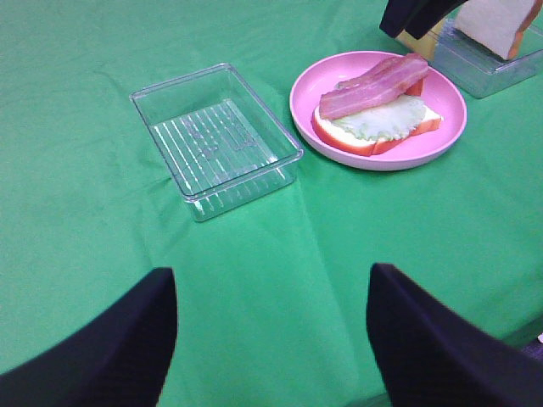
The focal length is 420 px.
the pink meat strip at (x=377, y=86) range from camera:
19.8 inches
the pink meat strip at (x=377, y=86) len:
5.7 inches
the bread slice at (x=496, y=23)–the pink meat strip at (x=377, y=86) distance:
9.7 inches
